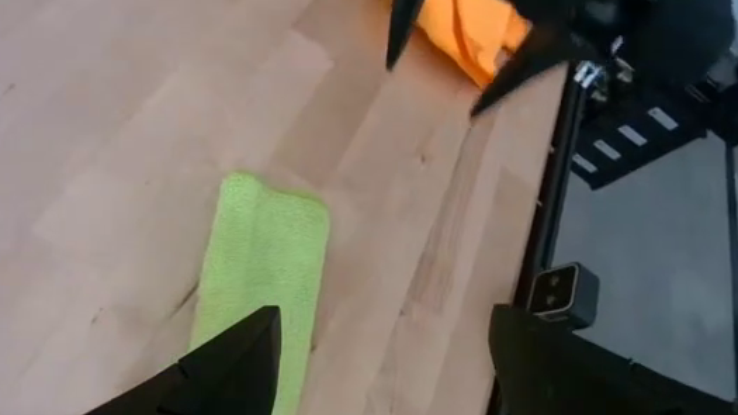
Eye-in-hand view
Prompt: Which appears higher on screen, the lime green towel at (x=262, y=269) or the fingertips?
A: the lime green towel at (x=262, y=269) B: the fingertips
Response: A

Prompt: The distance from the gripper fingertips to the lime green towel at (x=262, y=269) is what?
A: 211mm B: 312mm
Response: A

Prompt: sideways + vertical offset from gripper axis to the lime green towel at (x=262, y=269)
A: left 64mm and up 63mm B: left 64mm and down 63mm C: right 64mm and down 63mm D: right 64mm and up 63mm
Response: B

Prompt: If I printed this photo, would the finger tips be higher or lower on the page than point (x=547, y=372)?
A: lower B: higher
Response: B

